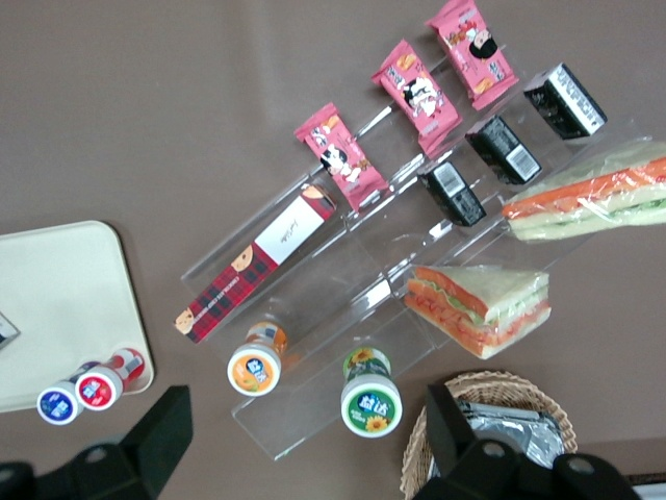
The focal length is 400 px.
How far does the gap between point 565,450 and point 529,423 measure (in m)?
0.103

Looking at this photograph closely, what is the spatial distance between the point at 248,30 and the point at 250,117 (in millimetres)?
109

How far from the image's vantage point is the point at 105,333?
59.6cm

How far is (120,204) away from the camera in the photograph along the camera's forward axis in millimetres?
564

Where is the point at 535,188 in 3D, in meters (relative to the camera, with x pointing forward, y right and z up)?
(0.381, 0.189, 0.060)

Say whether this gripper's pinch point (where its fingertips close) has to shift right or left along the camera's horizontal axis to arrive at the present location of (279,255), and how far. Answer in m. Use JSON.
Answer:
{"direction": "left", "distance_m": 0.057}

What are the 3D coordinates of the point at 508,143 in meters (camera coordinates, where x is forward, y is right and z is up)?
(0.398, 0.170, 0.107)

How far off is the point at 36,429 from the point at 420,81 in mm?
767

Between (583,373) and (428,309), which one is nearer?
(428,309)

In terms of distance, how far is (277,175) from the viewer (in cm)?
55.1

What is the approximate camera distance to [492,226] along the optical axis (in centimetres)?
52.4

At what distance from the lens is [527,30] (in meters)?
0.510

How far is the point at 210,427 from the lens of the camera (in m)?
0.624

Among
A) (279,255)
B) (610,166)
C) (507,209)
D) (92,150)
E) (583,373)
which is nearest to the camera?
(610,166)

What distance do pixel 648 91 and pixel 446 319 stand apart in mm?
440

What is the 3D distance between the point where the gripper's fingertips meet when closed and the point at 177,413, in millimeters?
50

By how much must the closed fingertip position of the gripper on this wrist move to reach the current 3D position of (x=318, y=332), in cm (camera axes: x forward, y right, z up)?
(42.0, -1.7, -6.5)

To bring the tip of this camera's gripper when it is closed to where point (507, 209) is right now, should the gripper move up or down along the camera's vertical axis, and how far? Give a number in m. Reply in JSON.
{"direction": "up", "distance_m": 0.093}

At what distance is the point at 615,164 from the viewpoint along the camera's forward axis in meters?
0.333

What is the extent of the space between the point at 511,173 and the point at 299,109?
0.283 metres

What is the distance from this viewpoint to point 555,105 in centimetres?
39.9

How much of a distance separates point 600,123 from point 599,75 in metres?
0.179

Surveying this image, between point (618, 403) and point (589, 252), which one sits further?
point (618, 403)

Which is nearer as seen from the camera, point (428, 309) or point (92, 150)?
point (428, 309)

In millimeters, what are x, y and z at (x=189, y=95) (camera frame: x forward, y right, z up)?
(535, -198, 208)

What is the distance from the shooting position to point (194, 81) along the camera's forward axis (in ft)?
1.743

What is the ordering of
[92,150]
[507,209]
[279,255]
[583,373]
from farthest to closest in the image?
[583,373]
[92,150]
[279,255]
[507,209]
